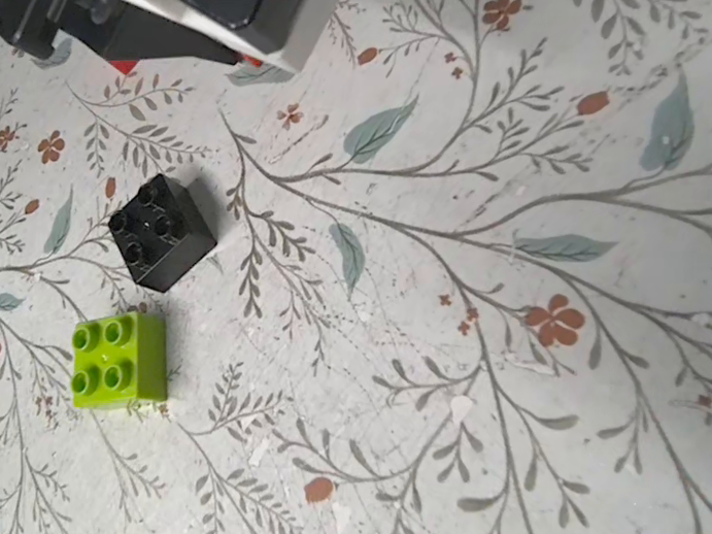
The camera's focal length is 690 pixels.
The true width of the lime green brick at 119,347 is 37 millimetres.
